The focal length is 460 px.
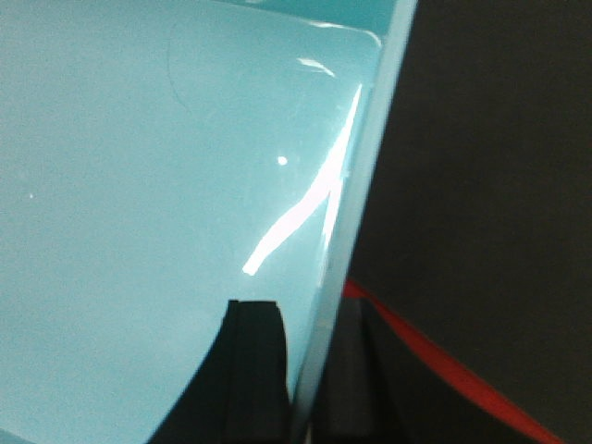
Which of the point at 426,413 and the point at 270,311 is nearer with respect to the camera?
the point at 426,413

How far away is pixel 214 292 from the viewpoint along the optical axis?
0.20 metres

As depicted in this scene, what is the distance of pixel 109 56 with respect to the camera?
21.7 cm

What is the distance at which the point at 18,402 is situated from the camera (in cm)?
20.4

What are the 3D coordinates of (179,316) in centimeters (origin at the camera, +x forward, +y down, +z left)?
(20.2, 4.8, 5.0)

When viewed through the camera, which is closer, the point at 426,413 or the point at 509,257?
the point at 426,413

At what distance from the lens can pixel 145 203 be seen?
0.21 m

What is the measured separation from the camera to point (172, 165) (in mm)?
209

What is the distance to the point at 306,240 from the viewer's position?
189 millimetres

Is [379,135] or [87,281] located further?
[87,281]

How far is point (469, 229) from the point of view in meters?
0.44

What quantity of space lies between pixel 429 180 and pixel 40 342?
36.5 centimetres

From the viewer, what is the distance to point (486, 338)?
41.4 centimetres

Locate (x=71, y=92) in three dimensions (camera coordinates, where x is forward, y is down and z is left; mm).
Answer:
(217, -54, 104)

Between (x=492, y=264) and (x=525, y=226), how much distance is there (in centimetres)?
4.8

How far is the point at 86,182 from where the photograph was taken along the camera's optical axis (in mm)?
213

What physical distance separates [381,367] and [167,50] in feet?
0.60

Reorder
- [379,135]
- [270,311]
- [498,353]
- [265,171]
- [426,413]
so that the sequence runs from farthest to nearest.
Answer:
[498,353]
[265,171]
[379,135]
[270,311]
[426,413]

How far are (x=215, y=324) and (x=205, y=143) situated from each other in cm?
8.0

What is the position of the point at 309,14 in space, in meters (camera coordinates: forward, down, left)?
(0.201, -0.084, -0.006)

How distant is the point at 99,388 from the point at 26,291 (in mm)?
57

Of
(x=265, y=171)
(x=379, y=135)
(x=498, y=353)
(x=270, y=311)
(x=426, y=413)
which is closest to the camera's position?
(x=426, y=413)

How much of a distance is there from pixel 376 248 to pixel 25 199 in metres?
0.31
